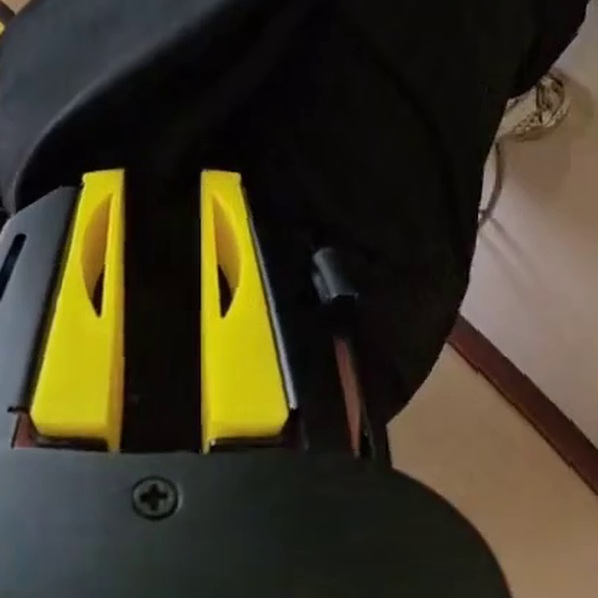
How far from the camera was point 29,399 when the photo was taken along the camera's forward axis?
0.06 metres

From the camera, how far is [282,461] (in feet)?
0.19

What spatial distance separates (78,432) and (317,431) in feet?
0.13

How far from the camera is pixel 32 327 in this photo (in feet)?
0.21

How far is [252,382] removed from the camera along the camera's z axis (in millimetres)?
73

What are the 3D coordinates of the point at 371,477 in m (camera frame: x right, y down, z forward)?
(0.012, 0.027, 0.061)

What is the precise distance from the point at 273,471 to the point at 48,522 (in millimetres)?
31

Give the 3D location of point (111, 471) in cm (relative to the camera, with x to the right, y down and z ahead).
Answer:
(-2.3, 2.5, 5.0)

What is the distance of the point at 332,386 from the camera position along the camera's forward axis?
78 mm

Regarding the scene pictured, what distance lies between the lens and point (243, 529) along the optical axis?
0.168 ft

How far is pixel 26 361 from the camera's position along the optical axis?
6.1cm

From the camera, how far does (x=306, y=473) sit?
0.191 feet

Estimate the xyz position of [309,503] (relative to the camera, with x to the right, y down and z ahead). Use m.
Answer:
(0.003, 0.029, 0.056)

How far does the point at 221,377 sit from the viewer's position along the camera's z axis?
0.07 m
